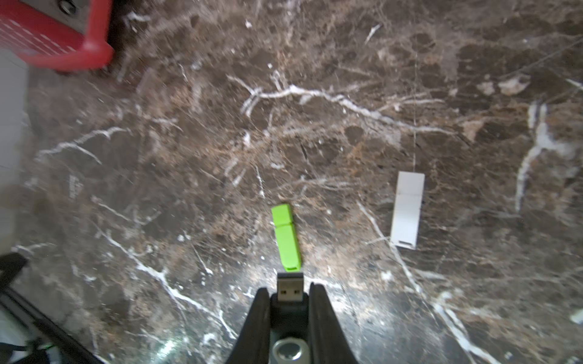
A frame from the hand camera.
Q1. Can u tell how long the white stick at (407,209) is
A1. Somewhere around 57 mm.

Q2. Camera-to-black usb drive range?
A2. Roughly 85 mm from the viewpoint.

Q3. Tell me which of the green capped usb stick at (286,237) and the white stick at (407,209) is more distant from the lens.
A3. The green capped usb stick is the farther one.

